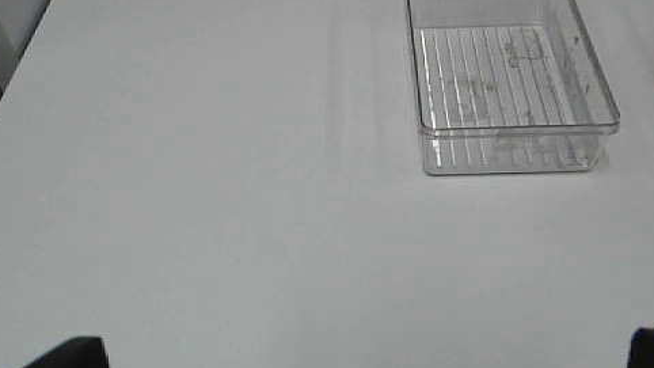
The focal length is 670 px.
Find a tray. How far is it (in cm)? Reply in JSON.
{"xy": [588, 59], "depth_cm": 48.9}
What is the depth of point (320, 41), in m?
0.57
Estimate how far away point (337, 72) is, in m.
0.55
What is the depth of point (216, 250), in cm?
43.1
